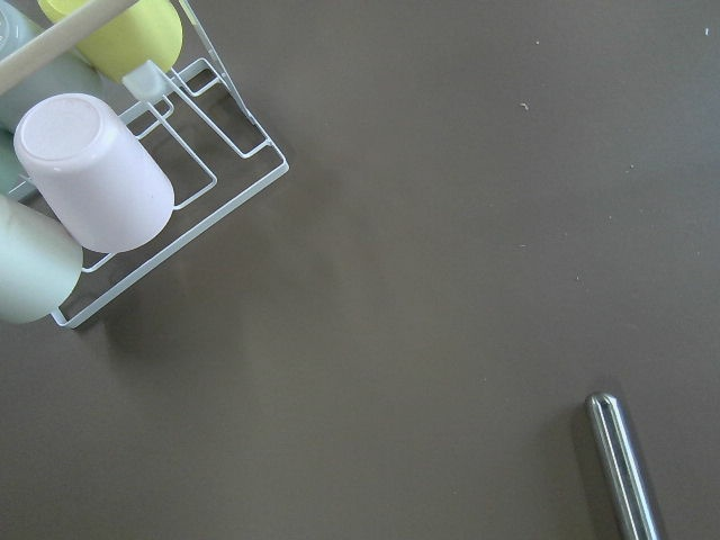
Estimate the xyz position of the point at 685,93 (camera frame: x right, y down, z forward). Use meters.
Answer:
(0.276, -0.152, 0.443)

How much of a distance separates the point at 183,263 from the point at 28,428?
0.584ft

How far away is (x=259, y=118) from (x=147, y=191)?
15.9cm

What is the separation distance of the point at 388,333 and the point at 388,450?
8.8 cm

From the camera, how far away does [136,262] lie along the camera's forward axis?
0.441 metres

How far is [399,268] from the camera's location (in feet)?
1.396

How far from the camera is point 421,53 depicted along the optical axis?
0.467 meters

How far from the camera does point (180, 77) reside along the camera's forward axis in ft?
1.531

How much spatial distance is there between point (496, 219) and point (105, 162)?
11.39 inches

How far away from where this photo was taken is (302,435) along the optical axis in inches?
15.82

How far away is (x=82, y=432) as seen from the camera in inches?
16.27

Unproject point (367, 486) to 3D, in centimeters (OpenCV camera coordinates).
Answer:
(0.5, 15.9, 39.1)

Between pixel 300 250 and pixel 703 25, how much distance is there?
0.404 m

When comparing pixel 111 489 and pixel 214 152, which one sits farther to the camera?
pixel 214 152

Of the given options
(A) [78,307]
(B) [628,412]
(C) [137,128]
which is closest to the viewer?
(B) [628,412]

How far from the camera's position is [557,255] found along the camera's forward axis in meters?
0.420

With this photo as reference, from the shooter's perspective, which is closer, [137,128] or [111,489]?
[111,489]

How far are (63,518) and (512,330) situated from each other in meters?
0.375

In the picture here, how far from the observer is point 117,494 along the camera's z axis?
0.401 metres

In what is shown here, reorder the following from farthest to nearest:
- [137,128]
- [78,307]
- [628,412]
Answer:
[137,128] → [78,307] → [628,412]

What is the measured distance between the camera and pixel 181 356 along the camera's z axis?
1.382 ft

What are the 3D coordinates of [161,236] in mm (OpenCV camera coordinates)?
(-169, -31, 444)

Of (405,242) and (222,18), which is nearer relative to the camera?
(405,242)
